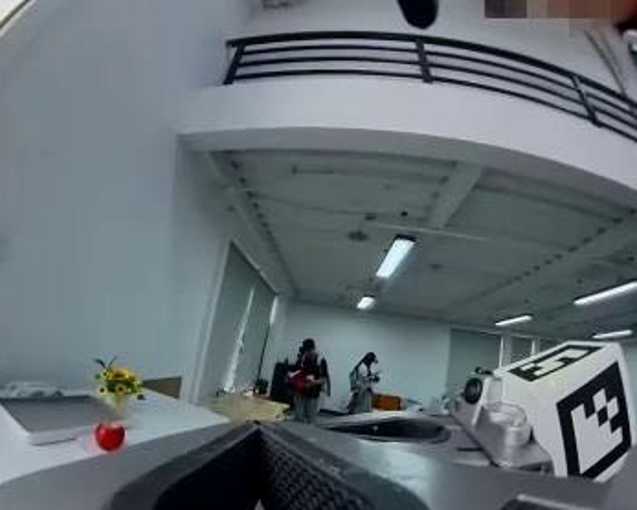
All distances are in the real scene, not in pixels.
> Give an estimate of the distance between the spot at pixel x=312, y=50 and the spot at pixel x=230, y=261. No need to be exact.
2.4 m
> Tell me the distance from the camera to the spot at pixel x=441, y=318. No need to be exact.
5.7 m
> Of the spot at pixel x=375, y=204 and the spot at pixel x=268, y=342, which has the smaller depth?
the spot at pixel x=375, y=204
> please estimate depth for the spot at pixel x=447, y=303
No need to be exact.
5.4 m
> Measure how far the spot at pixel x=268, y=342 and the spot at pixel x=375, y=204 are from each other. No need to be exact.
3.8 m
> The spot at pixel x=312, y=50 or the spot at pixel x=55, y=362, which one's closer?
the spot at pixel x=55, y=362
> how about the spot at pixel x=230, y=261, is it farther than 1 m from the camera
yes
